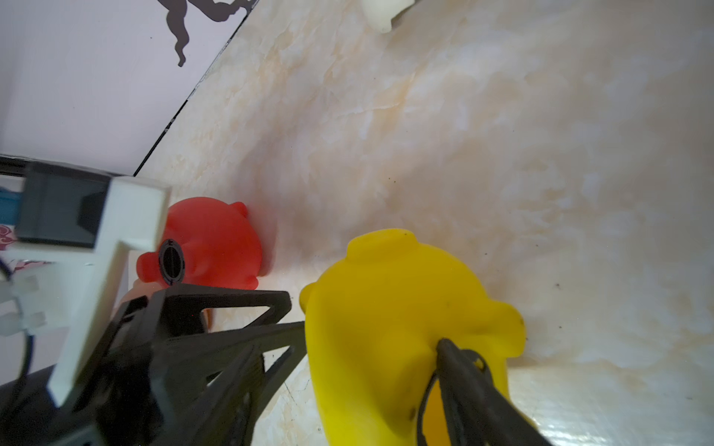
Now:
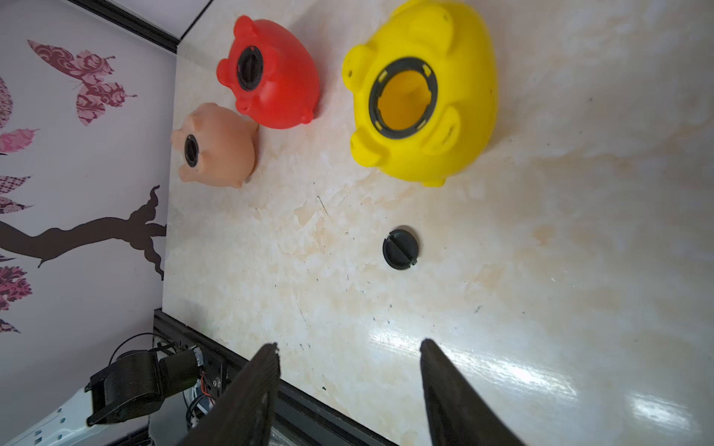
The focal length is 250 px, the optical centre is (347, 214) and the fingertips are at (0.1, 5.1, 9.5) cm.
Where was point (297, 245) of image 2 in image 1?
[265, 438]
